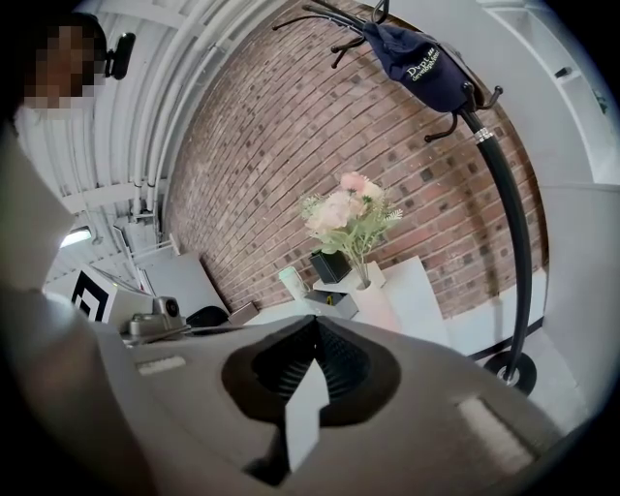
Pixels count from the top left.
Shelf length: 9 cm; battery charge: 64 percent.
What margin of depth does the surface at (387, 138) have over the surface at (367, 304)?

Approx. 19.2 centimeters

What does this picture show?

A wide-angle view of a room with a brick wall, a bunch of pale flowers, a dark coat stand with something navy hanging on it, and a large grey surface with a dark opening in the foreground.

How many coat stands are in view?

There is one coat stand.

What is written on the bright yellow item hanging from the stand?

The item hanging from the stand is navy blue, not yellow, and its pale lettering is hard to read.

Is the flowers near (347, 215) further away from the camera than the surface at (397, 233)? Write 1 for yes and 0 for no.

0

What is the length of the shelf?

9 cm

